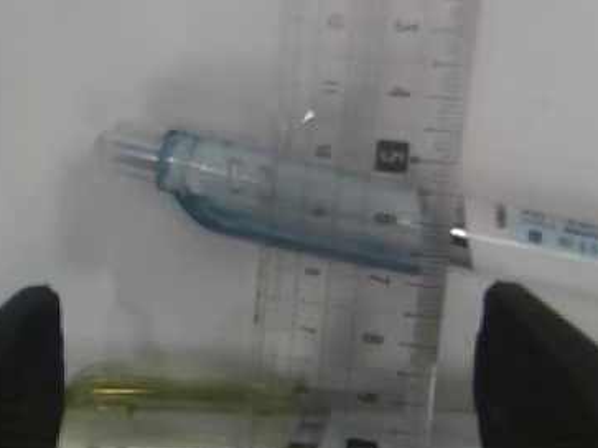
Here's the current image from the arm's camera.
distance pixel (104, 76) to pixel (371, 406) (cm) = 7.0
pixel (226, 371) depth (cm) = 14.6
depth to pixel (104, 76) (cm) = 13.3
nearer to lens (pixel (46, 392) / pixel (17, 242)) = pixel (46, 392)
